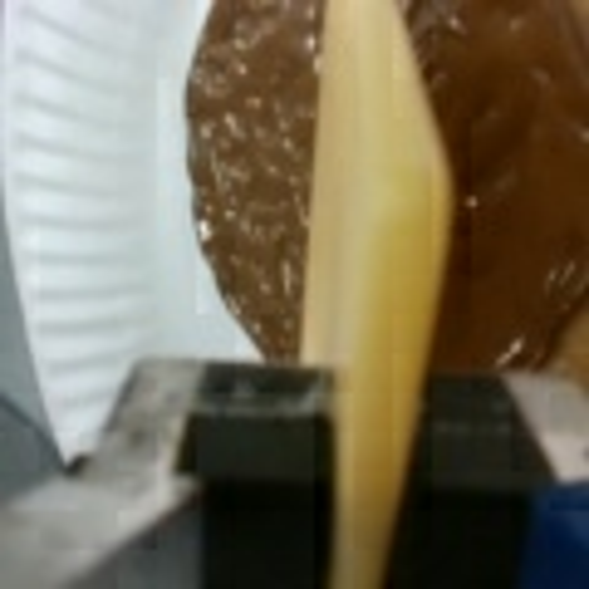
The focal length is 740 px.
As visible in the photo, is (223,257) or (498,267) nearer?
(498,267)

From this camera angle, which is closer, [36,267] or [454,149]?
[454,149]

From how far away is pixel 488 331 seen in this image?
0.105 m

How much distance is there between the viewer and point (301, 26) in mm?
111

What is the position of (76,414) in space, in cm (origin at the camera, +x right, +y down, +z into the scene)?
(-5.9, 2.4, 18.1)

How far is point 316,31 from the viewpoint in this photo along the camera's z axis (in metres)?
0.109

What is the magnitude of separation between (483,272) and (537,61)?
2.8 centimetres

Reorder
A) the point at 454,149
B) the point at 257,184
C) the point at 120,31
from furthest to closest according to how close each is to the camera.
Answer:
the point at 120,31, the point at 257,184, the point at 454,149

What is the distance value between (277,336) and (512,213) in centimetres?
4.5

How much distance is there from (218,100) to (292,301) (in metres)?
0.035

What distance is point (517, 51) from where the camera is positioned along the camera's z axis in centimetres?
9.5

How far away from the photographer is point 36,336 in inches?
7.16

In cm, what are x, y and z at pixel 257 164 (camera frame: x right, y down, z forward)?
(-1.0, -2.5, 12.0)

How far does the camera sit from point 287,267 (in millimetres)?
122

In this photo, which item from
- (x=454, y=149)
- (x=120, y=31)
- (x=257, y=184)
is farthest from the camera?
(x=120, y=31)

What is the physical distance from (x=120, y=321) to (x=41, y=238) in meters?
0.026

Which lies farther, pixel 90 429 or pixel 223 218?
pixel 90 429

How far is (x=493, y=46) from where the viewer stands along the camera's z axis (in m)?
0.095

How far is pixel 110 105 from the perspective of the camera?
0.158 m

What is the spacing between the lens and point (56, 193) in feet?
0.555

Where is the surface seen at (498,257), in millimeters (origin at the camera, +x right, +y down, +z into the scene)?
(25, -8, 102)

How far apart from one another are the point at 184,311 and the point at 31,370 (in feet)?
0.277
